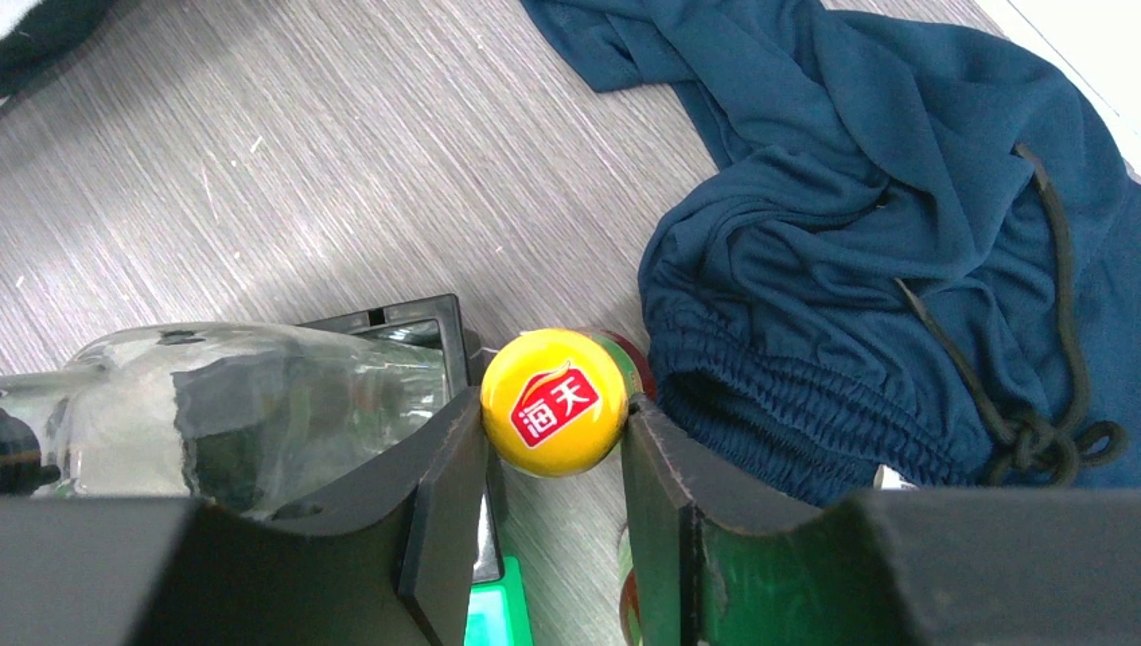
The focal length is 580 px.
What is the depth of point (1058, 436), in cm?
25.2
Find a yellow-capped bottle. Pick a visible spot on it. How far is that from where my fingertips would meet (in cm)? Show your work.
Where the fingertips would meet: pixel (551, 401), depth ≈ 14.9 cm
Yellow-capped bottle: pixel (564, 377), depth ≈ 12.6 cm
Forward = object depth − fingertip depth = 12.6 − 14.9 = -2.3 cm
Right of the fingertips ≈ 0.3 cm
Down from the fingertips ≈ -0.8 cm
Distance = √(forward² + right² + down²) = √((-2.3)² + 0.3² + (-0.8)²) = 2.5 cm
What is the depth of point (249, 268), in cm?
33.7
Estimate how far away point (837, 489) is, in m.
0.267
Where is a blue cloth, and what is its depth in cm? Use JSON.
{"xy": [861, 111], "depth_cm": 27.2}
